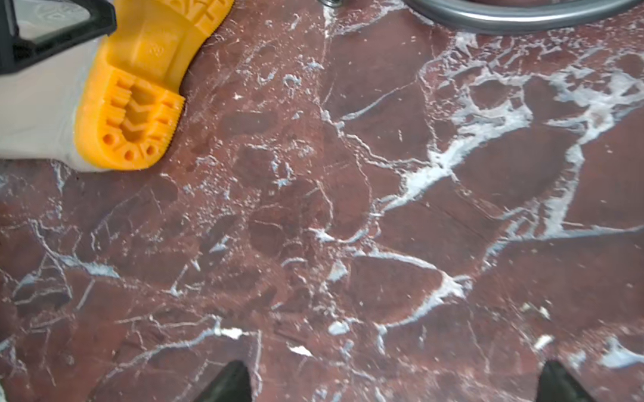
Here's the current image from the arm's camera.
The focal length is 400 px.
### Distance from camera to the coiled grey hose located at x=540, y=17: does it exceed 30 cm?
no

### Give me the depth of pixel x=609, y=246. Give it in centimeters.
about 20.5 cm

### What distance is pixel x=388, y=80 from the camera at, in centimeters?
about 28.5 cm

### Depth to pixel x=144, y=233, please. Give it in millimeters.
about 343 mm

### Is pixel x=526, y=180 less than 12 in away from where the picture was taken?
yes

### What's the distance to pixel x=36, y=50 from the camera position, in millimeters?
about 219 mm

